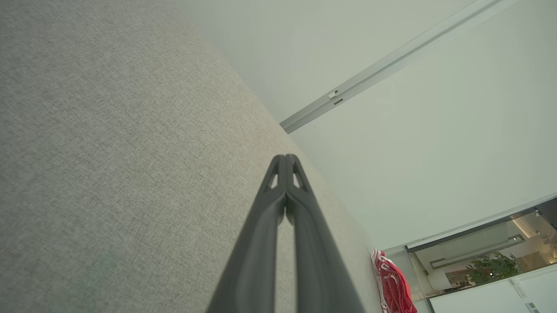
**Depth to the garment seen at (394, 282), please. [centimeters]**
Roughly 50.1 cm.

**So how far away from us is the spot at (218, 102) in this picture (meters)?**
Roughly 0.312 m.

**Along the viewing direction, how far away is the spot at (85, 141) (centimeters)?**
Roughly 15.4 cm.

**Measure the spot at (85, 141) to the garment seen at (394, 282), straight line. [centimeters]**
Roughly 63.9 cm.

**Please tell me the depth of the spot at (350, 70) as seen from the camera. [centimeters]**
Roughly 71.4 cm.

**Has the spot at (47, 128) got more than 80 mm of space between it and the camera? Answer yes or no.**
Yes.

